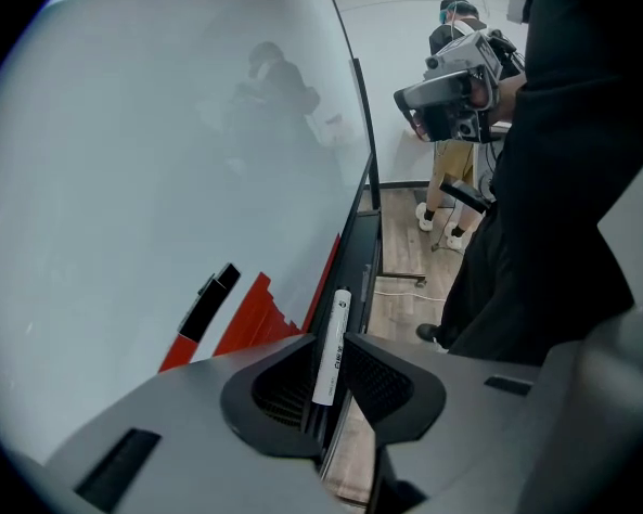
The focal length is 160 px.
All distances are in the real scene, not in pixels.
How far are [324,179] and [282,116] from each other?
0.084 metres

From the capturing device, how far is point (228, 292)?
0.073m

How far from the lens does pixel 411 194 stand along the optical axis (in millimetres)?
1563

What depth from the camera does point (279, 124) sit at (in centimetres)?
10.0

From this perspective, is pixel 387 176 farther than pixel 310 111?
Yes

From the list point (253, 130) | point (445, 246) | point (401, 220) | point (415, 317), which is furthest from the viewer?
point (401, 220)

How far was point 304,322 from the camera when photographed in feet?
0.444

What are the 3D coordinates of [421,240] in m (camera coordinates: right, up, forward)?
(0.787, 0.130, 1.165)

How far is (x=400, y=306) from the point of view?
88.3 centimetres

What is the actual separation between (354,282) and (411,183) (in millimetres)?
1925

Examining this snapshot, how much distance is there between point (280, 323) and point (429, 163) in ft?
6.402

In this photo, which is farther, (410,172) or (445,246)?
(410,172)

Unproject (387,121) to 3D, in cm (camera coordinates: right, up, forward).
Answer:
(66.1, 137.0, 129.5)

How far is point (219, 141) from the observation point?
0.204 ft

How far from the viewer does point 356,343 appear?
0.087m

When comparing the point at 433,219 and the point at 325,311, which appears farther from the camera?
the point at 433,219

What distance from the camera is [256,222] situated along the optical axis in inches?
3.56

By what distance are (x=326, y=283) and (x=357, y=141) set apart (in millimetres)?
332

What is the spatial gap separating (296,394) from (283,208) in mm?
117

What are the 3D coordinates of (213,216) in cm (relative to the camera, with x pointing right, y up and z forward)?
(-4.9, 1.8, 6.6)

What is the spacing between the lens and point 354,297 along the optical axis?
162 mm

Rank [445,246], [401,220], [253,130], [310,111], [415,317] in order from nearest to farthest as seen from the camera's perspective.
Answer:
[253,130] < [310,111] < [415,317] < [445,246] < [401,220]

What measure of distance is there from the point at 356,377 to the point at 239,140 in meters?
0.151
